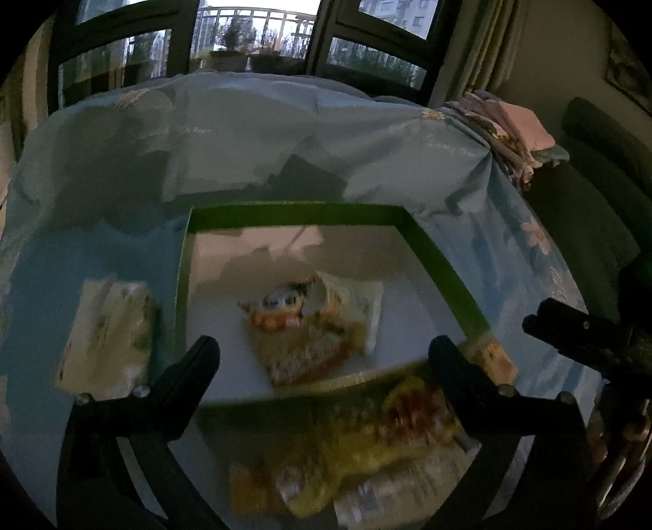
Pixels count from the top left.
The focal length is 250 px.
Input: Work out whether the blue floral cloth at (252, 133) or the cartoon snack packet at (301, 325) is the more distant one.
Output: the blue floral cloth
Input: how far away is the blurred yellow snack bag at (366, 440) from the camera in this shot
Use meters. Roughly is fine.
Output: about 0.16 m
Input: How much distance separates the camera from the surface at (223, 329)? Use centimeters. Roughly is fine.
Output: about 22 cm
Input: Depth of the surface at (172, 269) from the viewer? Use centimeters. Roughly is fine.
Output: about 24 cm
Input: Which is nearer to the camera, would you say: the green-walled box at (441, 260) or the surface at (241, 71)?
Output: the green-walled box at (441, 260)
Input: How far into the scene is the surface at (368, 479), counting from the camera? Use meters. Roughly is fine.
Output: about 0.13 m
